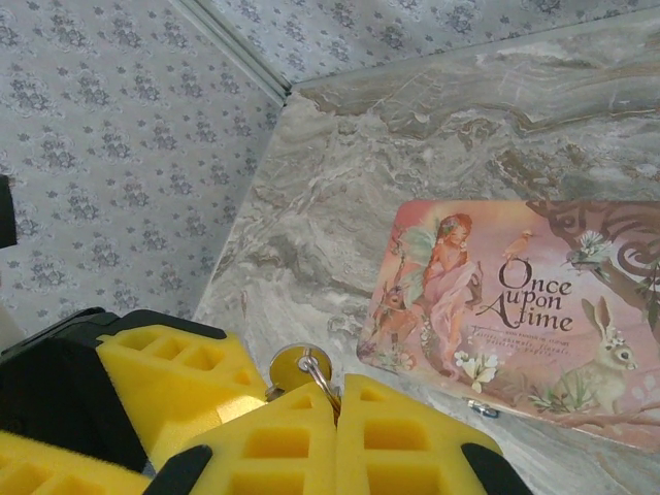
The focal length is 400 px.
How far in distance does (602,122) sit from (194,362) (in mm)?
487

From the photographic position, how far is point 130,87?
0.68 m

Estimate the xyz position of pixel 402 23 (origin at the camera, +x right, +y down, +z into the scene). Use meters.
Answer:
(0.110, -0.347, 0.617)

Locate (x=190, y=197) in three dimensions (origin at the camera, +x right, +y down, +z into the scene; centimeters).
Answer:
(-27.4, -9.8, 78.0)

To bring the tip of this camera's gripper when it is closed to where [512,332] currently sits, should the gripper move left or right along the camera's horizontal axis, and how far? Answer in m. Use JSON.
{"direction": "right", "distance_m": 0.146}

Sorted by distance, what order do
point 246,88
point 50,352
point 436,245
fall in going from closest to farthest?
1. point 50,352
2. point 436,245
3. point 246,88

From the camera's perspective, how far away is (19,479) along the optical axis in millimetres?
82

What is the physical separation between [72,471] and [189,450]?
3.9 centimetres

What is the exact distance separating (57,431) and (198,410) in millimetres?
56

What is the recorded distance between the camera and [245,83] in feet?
2.76

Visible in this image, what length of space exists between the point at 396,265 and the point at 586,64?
1.102 ft

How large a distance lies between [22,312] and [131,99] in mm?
381

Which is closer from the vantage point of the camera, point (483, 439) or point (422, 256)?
point (483, 439)

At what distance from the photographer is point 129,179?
0.69 meters

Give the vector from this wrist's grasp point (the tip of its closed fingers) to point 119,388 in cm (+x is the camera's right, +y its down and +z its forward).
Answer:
(-6.9, 0.9, 3.4)

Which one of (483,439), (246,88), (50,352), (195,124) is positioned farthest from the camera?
(246,88)

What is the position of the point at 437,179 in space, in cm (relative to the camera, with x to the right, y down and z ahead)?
(14.0, -9.0, 53.1)

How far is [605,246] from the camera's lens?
0.31m

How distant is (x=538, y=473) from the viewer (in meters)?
0.35

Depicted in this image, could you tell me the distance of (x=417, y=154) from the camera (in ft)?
1.87

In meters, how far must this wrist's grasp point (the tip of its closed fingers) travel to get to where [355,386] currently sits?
0.01

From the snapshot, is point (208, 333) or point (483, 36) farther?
point (483, 36)

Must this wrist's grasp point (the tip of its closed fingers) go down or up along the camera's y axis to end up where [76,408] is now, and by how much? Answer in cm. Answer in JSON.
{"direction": "down", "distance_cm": 2.0}

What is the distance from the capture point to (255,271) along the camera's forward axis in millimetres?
681

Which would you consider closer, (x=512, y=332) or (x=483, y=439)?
(x=483, y=439)

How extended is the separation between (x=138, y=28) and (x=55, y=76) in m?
0.16

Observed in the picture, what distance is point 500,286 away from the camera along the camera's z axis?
34.5 centimetres
